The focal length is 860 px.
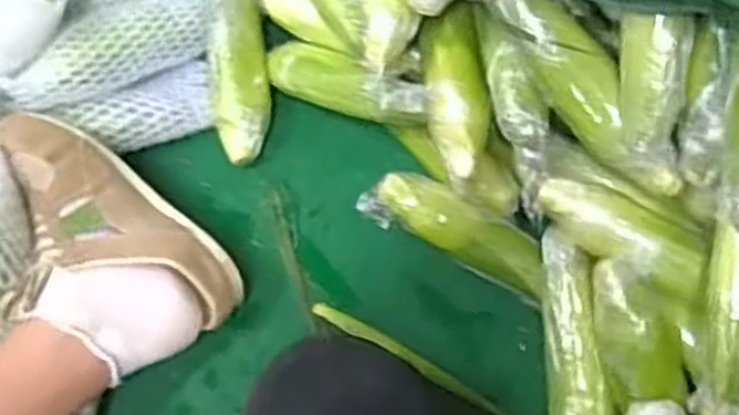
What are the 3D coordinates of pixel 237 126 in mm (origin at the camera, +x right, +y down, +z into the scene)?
(-120, -75, 802)

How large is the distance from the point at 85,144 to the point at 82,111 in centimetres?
7.2

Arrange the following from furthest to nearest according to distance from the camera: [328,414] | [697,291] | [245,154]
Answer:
[245,154]
[697,291]
[328,414]

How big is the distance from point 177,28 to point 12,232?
0.793ft

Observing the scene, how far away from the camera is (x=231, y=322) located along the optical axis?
771 millimetres

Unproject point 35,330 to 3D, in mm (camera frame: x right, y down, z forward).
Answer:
(-251, 92, 687)

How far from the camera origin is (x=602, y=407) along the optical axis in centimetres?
66.2

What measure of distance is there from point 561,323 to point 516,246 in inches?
3.58

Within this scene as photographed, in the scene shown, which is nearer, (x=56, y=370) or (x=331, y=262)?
(x=56, y=370)

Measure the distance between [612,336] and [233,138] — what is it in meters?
0.39

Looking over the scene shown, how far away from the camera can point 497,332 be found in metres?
0.75

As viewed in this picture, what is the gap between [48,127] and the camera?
0.74 meters

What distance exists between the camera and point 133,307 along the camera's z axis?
70.9 centimetres

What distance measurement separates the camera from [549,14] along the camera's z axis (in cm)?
63.6

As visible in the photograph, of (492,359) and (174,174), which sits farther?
(174,174)

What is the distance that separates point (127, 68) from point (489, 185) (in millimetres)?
351

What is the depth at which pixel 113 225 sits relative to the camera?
2.372 feet

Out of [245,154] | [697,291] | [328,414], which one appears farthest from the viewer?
[245,154]

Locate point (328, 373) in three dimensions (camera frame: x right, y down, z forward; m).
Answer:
(-0.028, 0.115, 0.612)

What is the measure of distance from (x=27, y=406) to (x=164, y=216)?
172 mm

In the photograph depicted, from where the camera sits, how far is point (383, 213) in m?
0.75

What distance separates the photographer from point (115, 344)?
2.315ft

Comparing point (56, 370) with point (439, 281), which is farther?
point (439, 281)
